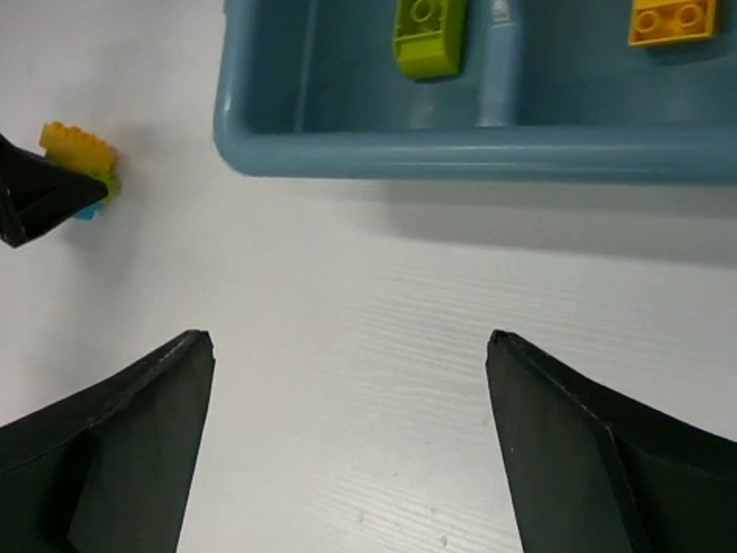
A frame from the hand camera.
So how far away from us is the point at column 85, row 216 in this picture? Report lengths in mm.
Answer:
Depth: 505 millimeters.
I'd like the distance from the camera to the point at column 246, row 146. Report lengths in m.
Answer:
Roughly 0.295 meters.
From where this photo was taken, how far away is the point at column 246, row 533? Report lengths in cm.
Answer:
40.2 centimeters.
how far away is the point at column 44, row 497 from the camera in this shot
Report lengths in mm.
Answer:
Around 71 millimeters.
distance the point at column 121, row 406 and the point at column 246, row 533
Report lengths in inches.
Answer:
Somewhere around 13.5 inches.
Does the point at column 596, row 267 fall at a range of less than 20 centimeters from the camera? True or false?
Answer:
false
